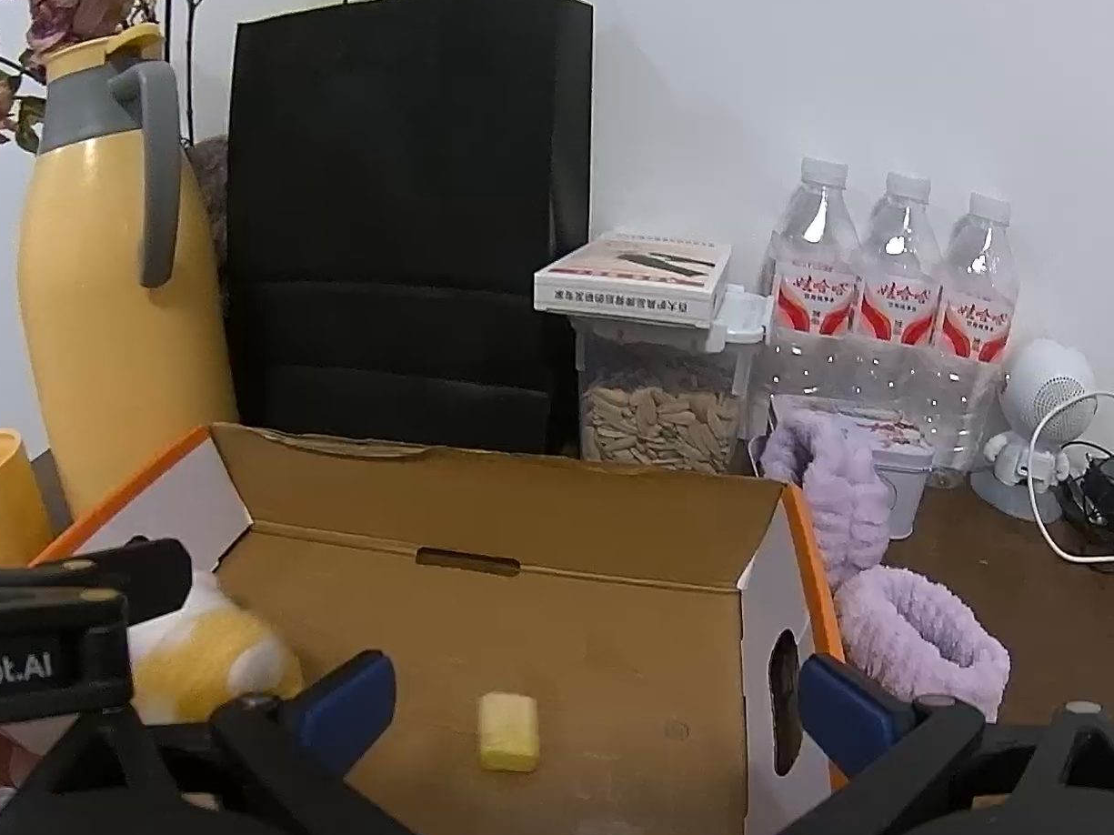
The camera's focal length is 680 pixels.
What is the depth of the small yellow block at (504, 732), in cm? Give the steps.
Physical size ≈ 2.3 cm
Edge pixels: (478, 732), (537, 732)
Size in pixels = 537 − 478 = 59 px
Depth = focal length × physical size ÷ size in pixels = 680 × 2.3 ÷ 59 = 26.5 cm
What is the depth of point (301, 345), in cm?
44.7
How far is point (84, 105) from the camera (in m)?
0.246
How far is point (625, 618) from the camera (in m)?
0.332
